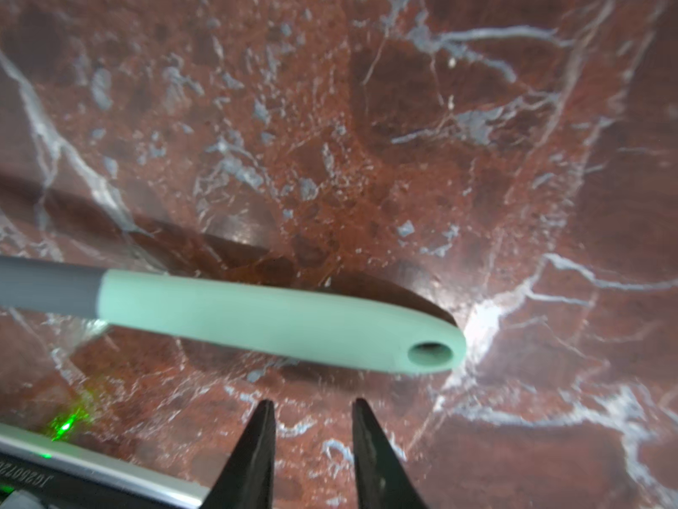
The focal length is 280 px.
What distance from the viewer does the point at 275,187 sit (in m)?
0.08

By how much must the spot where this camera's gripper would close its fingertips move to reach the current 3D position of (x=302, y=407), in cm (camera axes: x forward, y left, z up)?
(1.3, 0.6, -0.5)

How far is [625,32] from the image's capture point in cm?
6.8

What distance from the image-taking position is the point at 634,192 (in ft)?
0.26

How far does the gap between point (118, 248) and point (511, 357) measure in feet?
0.43

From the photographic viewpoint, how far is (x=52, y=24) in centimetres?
6.5

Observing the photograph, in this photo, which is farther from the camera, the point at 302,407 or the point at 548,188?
the point at 302,407

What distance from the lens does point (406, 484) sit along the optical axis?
6.3 cm

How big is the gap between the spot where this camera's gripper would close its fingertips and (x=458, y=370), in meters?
0.05

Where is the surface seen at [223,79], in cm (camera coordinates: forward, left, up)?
(7.0, 2.9, 4.2)

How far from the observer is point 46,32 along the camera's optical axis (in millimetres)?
65

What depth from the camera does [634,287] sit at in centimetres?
9.0

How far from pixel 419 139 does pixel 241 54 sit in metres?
0.05

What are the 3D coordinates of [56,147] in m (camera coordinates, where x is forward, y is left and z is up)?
(0.075, 0.081, 0.029)

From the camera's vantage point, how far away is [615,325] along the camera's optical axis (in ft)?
0.31

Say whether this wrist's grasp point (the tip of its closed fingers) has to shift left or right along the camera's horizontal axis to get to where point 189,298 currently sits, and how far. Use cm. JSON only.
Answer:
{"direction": "left", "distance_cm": 3.1}

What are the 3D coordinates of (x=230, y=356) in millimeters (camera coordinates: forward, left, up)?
(100, 40, -35)

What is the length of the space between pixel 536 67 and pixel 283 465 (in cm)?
15.2

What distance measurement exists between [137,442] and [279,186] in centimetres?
12.5

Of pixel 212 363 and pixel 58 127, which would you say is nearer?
pixel 58 127

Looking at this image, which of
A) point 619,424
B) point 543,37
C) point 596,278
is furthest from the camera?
point 619,424

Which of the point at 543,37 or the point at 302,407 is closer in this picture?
the point at 543,37

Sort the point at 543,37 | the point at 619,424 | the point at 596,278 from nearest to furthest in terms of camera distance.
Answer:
the point at 543,37
the point at 596,278
the point at 619,424

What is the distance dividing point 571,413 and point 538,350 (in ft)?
0.10

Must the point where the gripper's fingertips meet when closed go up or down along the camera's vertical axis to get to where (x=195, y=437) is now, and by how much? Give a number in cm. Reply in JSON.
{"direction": "down", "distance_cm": 2.2}

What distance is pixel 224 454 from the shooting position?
11.9cm

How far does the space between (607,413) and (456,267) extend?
0.255ft
